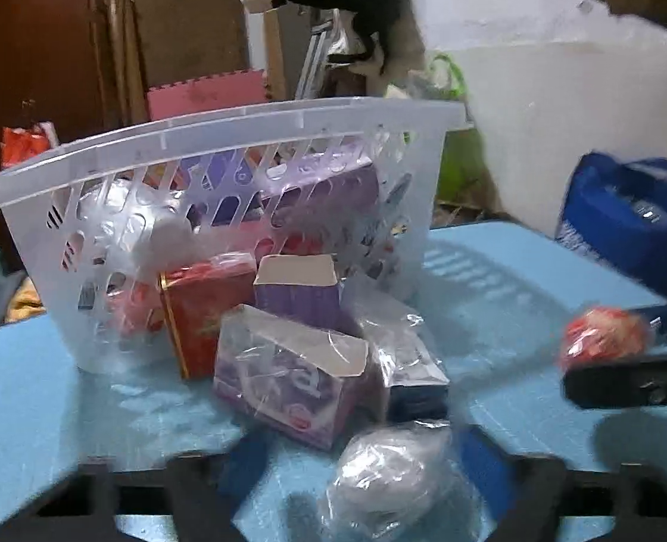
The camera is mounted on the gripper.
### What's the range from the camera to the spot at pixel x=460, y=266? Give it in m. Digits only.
0.347

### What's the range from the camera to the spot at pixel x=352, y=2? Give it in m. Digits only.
1.140

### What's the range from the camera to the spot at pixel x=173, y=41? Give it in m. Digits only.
2.398

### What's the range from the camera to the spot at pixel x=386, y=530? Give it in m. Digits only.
0.130

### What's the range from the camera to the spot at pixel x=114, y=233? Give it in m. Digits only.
0.206

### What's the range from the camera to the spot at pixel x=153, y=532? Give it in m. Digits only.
0.140

